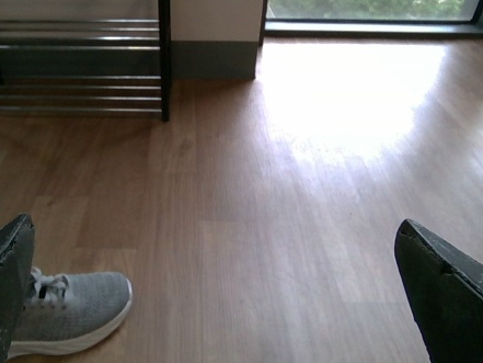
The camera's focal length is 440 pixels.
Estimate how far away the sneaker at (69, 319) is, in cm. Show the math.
Physical span ≈ 9.8 cm
Opposite edges: (68, 353), (72, 276)
Span in pixels = √((72 - 68)² + (353 - 276)²) = 77 px
Distance = focal length × physical span / span in pixels = 440 × 9.8 / 77 = 56.0 cm
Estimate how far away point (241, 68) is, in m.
1.24
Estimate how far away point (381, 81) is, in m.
1.23
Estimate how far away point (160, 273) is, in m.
0.68
